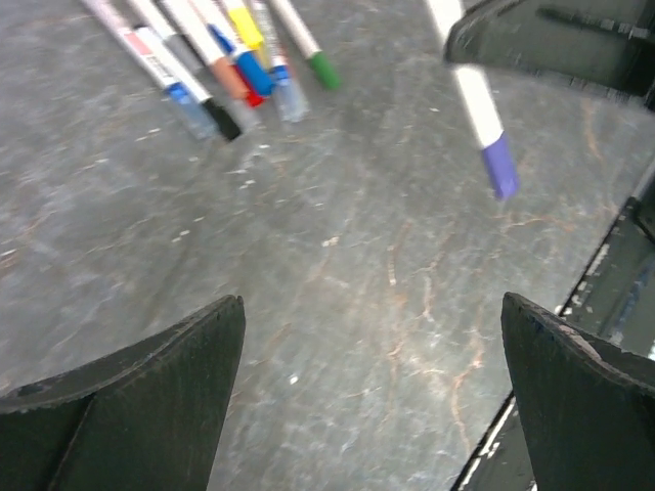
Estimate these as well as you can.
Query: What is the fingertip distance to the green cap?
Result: The green cap is 278 mm away.
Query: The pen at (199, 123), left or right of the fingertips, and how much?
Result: About 127 mm left, I think.
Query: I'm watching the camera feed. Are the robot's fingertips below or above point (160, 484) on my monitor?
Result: The robot's fingertips appear above point (160, 484) in the image.
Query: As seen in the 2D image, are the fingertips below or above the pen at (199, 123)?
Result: In the 2D image, the fingertips are below the pen at (199, 123).
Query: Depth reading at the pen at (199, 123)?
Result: It's about 323 mm away.
